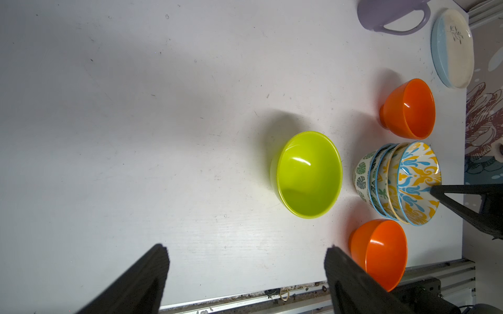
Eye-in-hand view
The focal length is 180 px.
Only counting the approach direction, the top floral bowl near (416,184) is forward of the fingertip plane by 18.5 centimetres.
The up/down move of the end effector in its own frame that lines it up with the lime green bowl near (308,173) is 6.8 centimetres down.
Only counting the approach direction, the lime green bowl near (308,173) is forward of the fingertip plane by 17.7 centimetres.
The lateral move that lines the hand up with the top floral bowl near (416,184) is 29.0 centimetres to the right.
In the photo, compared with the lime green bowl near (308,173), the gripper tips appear lower.
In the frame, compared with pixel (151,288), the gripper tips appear higher.
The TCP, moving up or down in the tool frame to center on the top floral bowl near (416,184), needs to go 9.4 centimetres down.
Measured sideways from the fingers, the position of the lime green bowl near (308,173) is 9.7 centimetres to the right.
